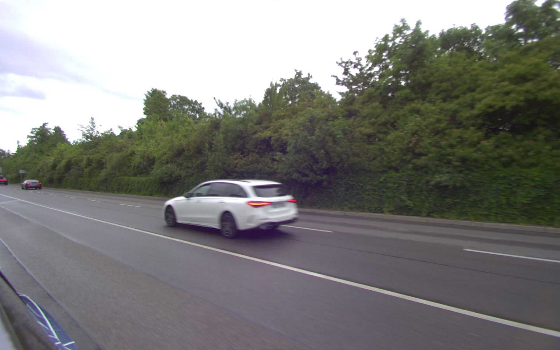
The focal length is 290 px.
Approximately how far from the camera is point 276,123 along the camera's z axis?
53.3ft

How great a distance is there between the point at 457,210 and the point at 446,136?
2.69 meters

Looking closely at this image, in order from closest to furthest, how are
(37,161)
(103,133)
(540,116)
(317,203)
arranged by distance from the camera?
(317,203) → (540,116) → (103,133) → (37,161)

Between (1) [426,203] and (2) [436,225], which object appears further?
(1) [426,203]

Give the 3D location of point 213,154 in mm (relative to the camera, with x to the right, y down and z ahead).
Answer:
(-3747, -1138, 17539)

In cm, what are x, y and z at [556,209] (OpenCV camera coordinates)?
(753, 94, 779)

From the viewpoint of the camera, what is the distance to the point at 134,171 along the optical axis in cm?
2666

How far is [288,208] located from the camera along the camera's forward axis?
6.10 metres

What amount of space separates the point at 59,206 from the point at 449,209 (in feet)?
65.3

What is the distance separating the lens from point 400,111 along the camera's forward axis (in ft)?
39.4

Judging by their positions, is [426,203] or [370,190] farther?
[370,190]

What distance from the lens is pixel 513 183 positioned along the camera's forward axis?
27.9 feet

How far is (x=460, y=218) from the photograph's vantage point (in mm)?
9007

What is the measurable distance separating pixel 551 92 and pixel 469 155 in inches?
99.9

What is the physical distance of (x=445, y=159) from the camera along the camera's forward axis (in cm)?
1000

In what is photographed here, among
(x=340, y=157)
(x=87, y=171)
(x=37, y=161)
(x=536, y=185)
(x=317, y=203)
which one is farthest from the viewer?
(x=37, y=161)

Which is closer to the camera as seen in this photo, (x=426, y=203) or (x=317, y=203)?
(x=317, y=203)

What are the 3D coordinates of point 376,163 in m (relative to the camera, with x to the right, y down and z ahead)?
(3.97, -0.42, 11.43)

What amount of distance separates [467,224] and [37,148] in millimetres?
81974

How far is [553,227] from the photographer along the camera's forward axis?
7452 mm

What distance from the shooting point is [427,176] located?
9968 mm

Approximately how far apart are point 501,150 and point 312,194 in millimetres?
6849

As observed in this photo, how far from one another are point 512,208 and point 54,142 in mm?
73577
